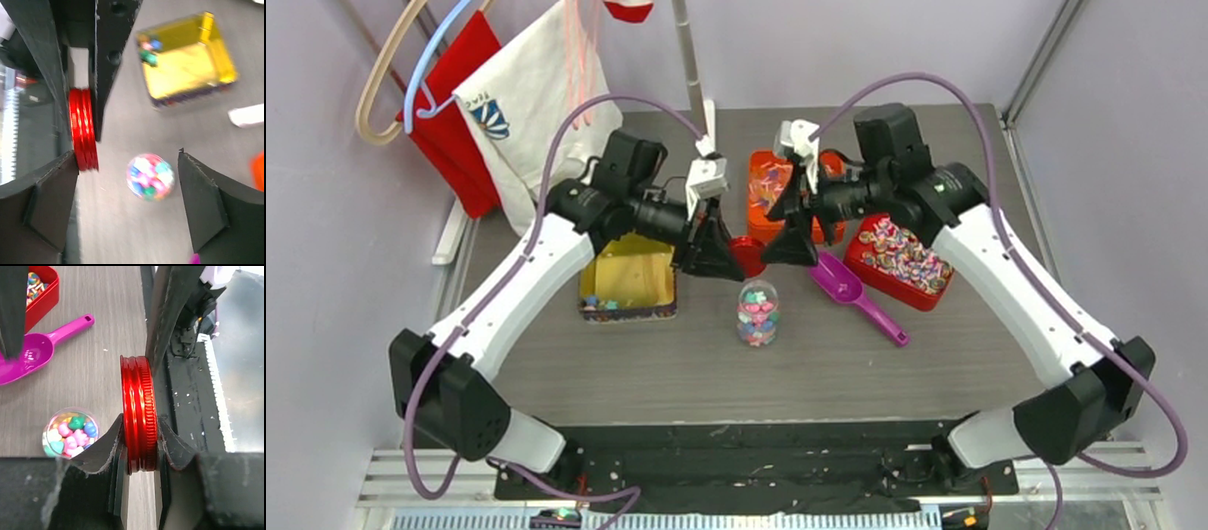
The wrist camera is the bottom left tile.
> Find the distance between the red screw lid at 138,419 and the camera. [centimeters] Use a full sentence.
The distance between the lens and the red screw lid at 138,419 is 10.1 cm.
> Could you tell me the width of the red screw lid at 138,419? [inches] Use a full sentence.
The physical width of the red screw lid at 138,419 comes out to 0.6 in.
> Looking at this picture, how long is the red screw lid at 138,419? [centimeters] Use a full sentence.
The true length of the red screw lid at 138,419, not its pixel size, is 5.8 cm.
